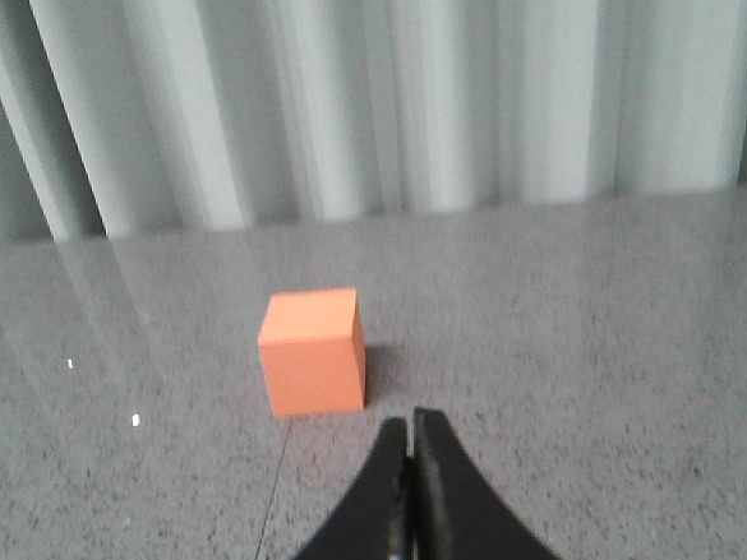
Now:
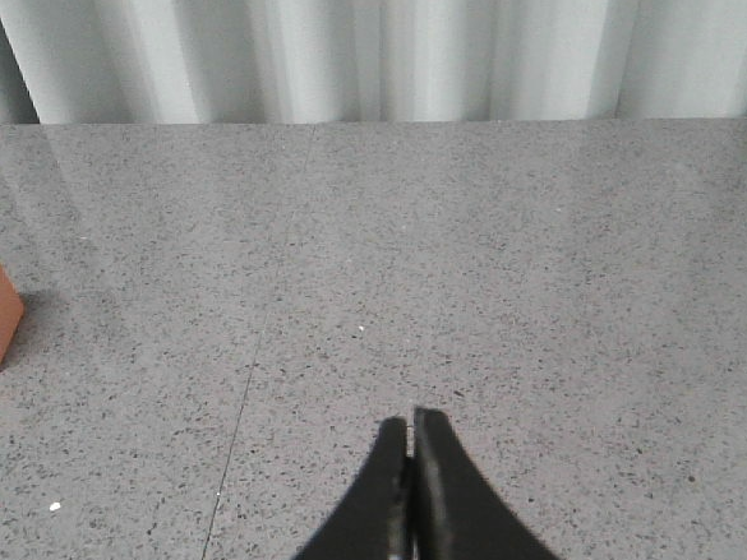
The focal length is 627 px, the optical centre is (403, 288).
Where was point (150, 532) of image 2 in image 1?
[207, 538]
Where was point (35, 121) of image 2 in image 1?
[101, 231]
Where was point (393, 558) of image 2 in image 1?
on the gripper
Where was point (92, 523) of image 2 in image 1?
[157, 534]
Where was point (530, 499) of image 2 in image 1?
[548, 498]
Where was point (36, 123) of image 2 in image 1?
[102, 233]
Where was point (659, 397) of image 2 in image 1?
[663, 412]
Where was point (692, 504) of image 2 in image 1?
[698, 496]
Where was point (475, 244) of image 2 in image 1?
[489, 299]
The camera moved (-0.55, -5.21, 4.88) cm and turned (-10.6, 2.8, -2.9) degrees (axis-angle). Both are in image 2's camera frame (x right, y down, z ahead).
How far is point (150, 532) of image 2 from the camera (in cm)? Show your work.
In image 1: (207, 538)
Lens distortion: small
With the camera's turn undone = (207, 538) rotated by (10.6, -2.8, 2.9) degrees = (175, 404)
Shift in y = 404 - 532 = -128 px
Pixels from centre = 404 - 288 = 116 px
Depth = (focal length · move down - pixels from centre · move ahead) / shift = (627 · (-5.21) - 116 · 4.88) / (-128) = (-3266.67 - 566.08) / (-128) = -3832.75 / (-128) = 29.9 cm
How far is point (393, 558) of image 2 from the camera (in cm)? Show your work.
In image 1: it moves with the camera, so can't triangulate
Depth ≈ 7.1 cm
